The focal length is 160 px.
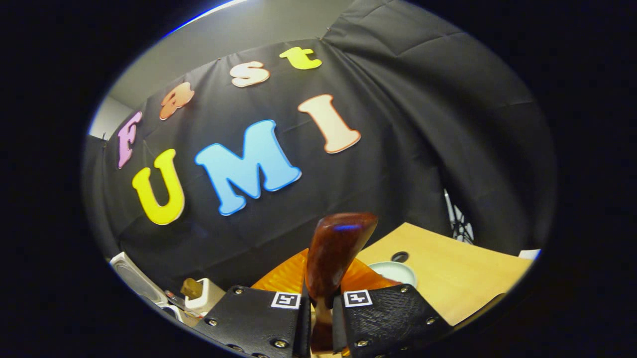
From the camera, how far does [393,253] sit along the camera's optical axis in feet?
1.342

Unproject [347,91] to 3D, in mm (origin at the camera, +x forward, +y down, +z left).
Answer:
(661, -507, -138)

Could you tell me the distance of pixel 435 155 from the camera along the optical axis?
1.816 feet

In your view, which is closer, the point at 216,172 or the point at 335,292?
the point at 335,292

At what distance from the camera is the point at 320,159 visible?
0.594 meters

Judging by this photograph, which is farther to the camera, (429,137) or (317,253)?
(429,137)

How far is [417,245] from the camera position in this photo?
38.4 centimetres

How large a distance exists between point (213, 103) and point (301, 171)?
551mm

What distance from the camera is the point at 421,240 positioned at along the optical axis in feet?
1.290

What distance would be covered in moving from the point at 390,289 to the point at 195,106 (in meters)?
0.888

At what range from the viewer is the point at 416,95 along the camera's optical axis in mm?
506

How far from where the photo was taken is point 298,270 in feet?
0.322

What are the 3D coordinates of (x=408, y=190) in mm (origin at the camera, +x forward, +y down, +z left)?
(617, 41, -389)

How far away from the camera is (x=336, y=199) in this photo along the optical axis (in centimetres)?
58.7

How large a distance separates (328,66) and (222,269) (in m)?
1.240

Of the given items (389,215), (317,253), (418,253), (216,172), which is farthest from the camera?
(389,215)

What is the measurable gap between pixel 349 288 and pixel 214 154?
627 millimetres

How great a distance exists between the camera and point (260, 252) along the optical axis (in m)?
0.515

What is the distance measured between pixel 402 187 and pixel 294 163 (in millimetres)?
465

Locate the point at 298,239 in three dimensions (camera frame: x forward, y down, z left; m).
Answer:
(0.549, 0.242, 0.076)

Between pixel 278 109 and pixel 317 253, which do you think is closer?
pixel 317 253

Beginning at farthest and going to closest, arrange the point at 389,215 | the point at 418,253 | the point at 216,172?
1. the point at 389,215
2. the point at 216,172
3. the point at 418,253

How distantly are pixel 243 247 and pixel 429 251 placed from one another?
0.621 m
